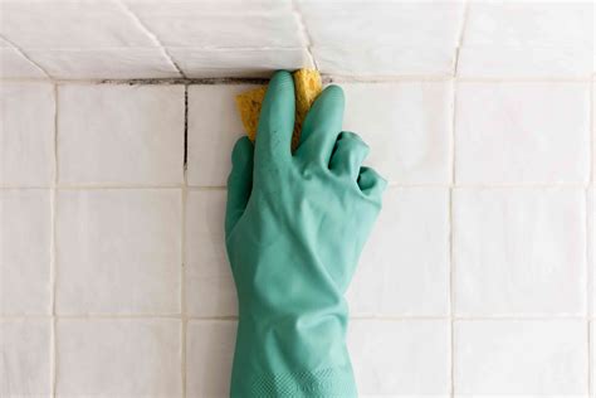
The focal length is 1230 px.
The range from the camera to the spot at (341,154) is 41.3 in.
Measured in 3D, the distance from the spot at (47,258) to the yellow sponge at (302,102) is 10.8 in.
The distance from the camera to the yellow sponge at (302,102) is 42.1 in.
The actual distance between the spot at (459,323) and the spot at (341,154) is close to 7.5 in.
